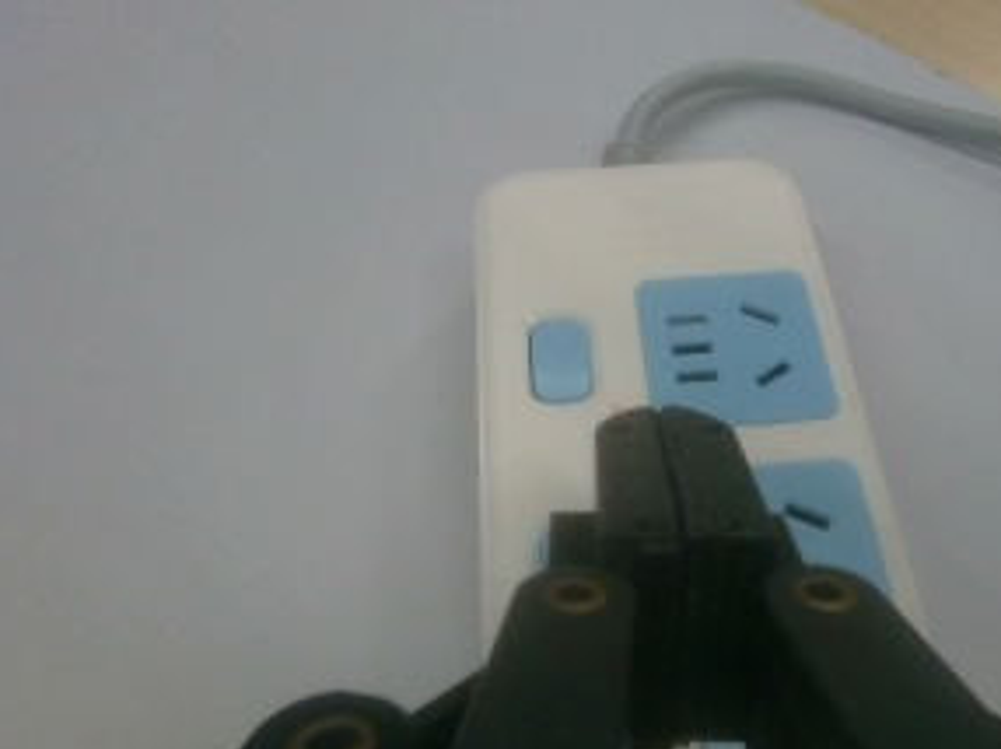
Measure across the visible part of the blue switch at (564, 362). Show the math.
True size ≈ 1.1 cm
Endpoints: (530, 362), (589, 362)
Apparent size = 589 − 530 = 59 px
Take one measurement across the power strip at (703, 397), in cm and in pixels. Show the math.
True size ≈ 6.9 cm
Endpoints: (480, 408), (854, 390)
Apparent size = √((854 − 480)² + (408 − 390)²) = 374 px
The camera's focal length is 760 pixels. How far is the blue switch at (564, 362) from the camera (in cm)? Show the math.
Distance from the camera = focal length × true size / apparent size = 760 × 1.1 / 59 = 14.2 cm
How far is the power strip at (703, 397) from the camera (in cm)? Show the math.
Distance from the camera = focal length × true size / apparent size = 760 × 6.9 / 374 = 14.0 cm
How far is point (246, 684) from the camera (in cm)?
14.4
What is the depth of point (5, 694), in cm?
14.2
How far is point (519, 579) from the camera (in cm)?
12.4
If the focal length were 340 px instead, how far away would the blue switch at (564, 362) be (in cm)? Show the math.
Distance from the camera = focal length × true size / apparent size = 340 × 1.1 / 59 = 6.3 cm
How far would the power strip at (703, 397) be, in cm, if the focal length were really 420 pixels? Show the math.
Distance from the camera = focal length × true size / apparent size = 420 × 6.9 / 374 = 7.7 cm
